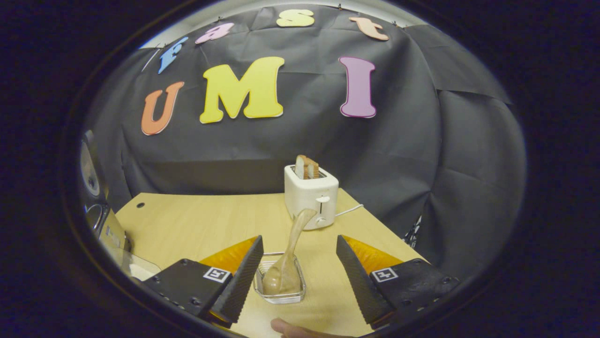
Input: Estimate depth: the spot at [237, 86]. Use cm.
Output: ~45 cm.
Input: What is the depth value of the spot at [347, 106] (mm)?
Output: ~477 mm.
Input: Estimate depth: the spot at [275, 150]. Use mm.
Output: ~553 mm.
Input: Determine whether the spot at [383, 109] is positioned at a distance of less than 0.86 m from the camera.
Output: Yes.
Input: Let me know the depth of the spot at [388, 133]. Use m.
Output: ~0.52 m.
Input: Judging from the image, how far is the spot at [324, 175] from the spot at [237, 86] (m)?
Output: ~0.50 m.
